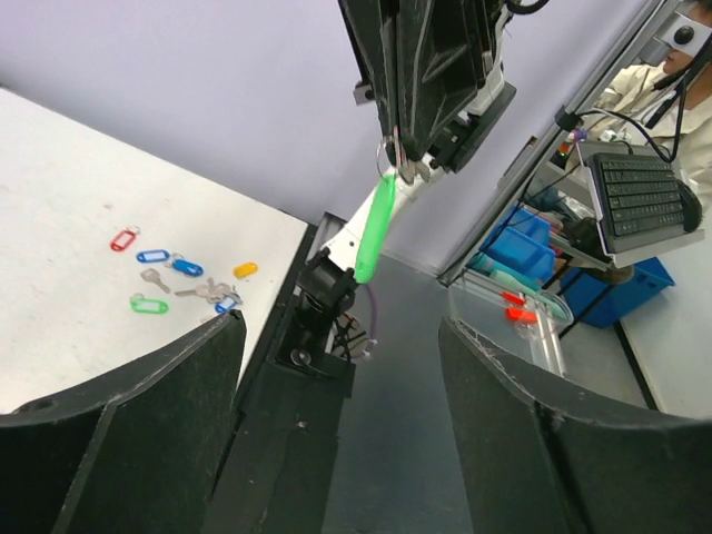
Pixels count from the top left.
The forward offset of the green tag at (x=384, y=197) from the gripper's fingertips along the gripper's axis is 6.2 cm.
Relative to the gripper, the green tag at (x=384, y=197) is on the right.
